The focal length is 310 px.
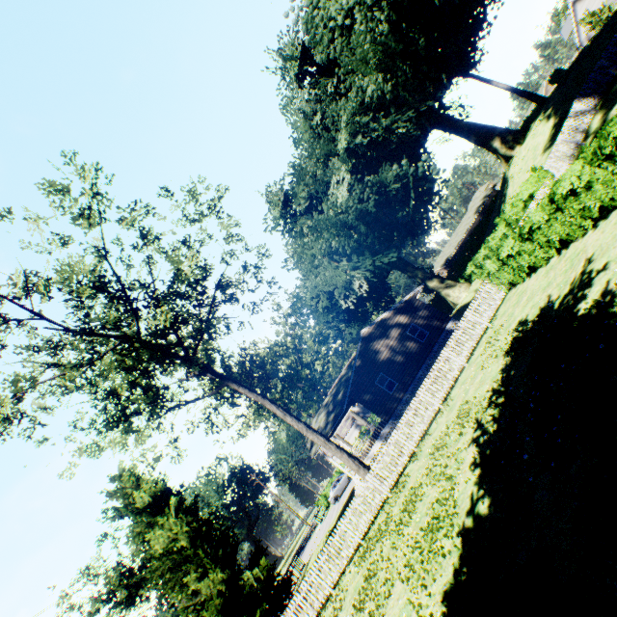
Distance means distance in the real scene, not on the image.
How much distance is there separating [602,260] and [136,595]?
55809 millimetres

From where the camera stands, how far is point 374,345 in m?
26.4

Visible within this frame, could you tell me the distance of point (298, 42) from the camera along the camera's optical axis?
107ft

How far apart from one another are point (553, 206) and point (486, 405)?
7.01 meters

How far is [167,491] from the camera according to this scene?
76.9 ft

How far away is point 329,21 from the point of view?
57.7 feet

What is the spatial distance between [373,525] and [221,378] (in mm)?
11017

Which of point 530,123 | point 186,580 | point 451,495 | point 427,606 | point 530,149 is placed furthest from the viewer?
point 530,123

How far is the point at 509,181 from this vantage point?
33.2m

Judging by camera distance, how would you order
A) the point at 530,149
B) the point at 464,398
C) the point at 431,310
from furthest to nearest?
the point at 530,149
the point at 431,310
the point at 464,398

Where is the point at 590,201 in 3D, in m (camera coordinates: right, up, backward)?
(8.73, 3.30, -9.55)

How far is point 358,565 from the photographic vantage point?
510 inches

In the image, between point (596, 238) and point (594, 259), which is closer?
point (594, 259)

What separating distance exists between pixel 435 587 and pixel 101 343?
17512 mm

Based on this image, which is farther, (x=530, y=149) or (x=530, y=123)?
(x=530, y=123)

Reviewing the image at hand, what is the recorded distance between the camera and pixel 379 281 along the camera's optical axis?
3506 cm

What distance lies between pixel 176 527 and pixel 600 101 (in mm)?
38196

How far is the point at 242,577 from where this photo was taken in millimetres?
21297

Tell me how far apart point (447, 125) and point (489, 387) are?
36.0m

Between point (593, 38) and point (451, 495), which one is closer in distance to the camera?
point (451, 495)

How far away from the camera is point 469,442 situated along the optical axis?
964cm

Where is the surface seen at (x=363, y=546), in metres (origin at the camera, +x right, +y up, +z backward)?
(2.50, -10.73, -13.93)

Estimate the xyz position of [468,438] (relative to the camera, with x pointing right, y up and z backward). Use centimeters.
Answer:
(515, -418, -995)
